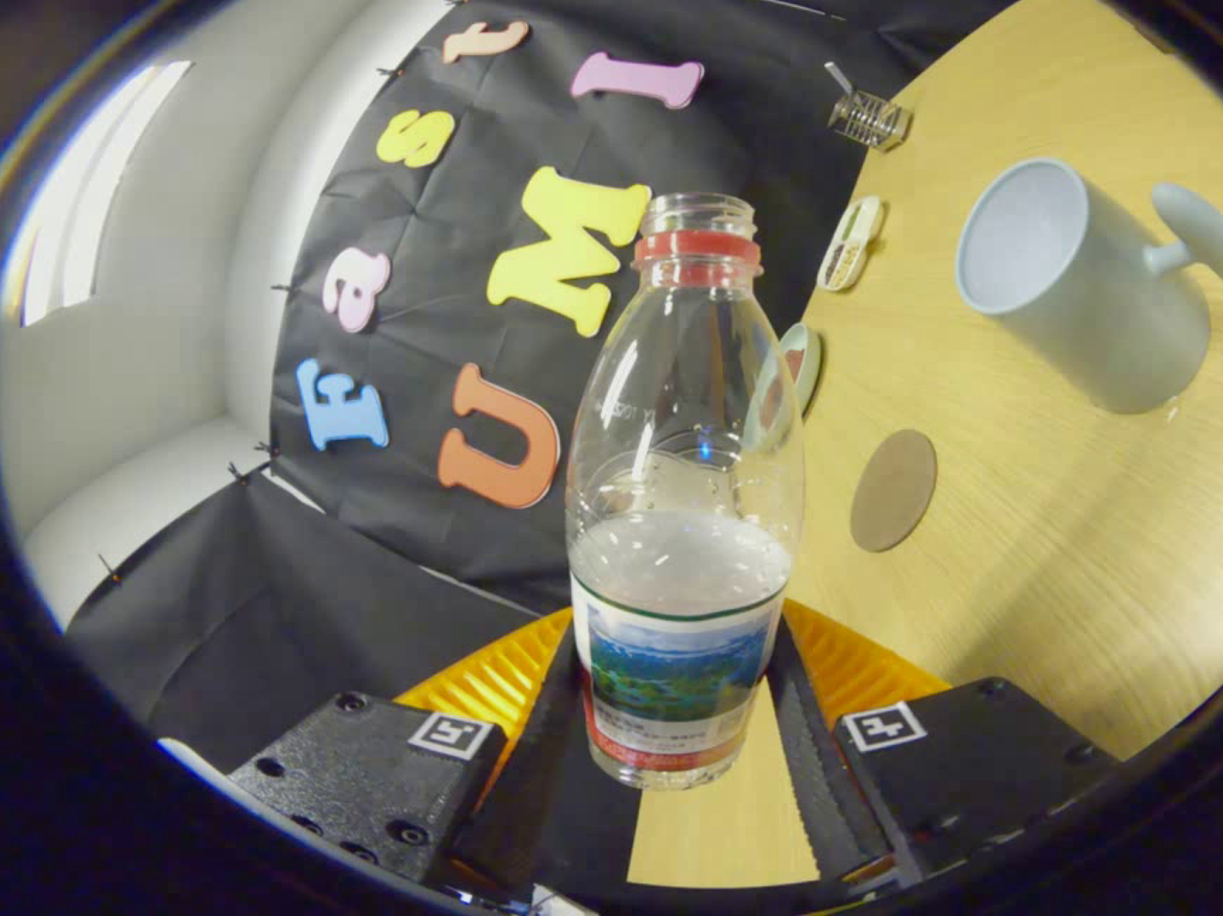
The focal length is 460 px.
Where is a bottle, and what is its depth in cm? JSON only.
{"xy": [683, 465], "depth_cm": 9.2}
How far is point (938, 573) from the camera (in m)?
0.227
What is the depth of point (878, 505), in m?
0.328
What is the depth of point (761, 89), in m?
0.623
